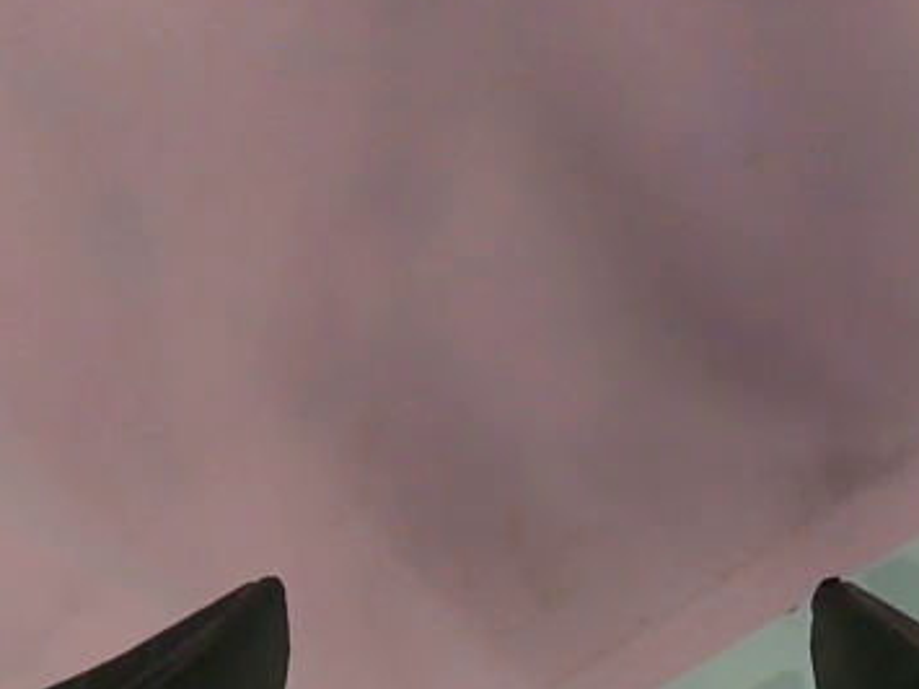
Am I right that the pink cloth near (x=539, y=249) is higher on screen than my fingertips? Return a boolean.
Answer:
True
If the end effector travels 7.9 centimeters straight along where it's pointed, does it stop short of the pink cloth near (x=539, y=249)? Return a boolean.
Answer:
False
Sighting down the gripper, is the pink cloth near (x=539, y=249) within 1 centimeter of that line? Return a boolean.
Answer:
False
